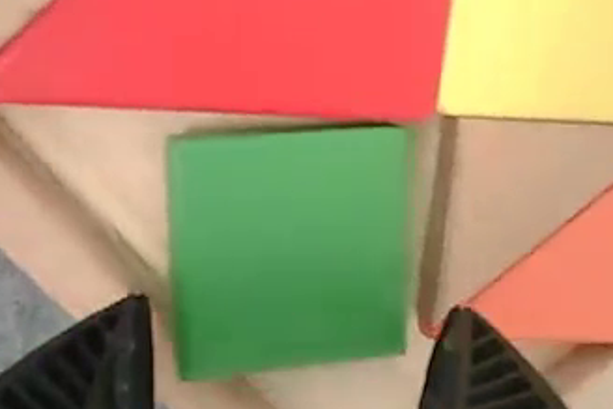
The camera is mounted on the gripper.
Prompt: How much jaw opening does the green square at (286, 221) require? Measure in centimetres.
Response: 3.8 cm

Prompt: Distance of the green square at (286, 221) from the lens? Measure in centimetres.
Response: 13.5 cm

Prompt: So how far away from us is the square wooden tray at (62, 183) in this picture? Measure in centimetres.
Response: 13.8 cm

